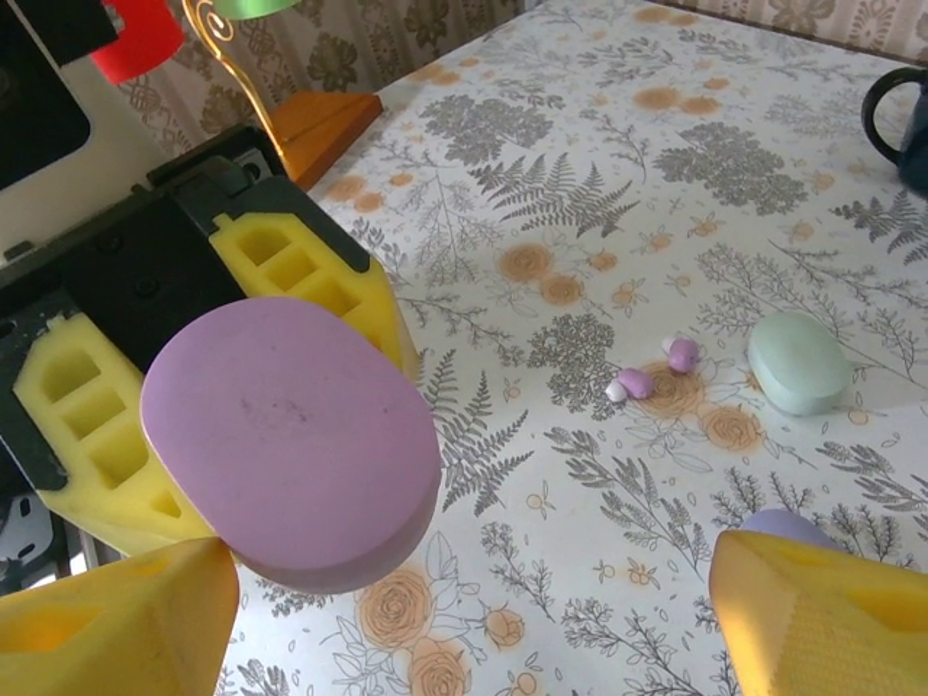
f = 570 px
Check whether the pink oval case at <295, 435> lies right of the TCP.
no
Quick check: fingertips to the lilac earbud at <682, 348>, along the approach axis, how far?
23.2 centimeters forward.
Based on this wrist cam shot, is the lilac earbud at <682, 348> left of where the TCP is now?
no
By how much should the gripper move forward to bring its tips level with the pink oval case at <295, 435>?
About 1.0 centimeters along the axis.
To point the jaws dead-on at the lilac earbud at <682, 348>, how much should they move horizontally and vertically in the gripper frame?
You'd move 12.7 centimeters right and 7.0 centimeters down.
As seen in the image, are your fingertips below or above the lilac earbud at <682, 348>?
The fingertips appear below the lilac earbud at <682, 348> in the image.
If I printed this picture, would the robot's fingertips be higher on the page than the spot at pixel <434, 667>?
Yes.
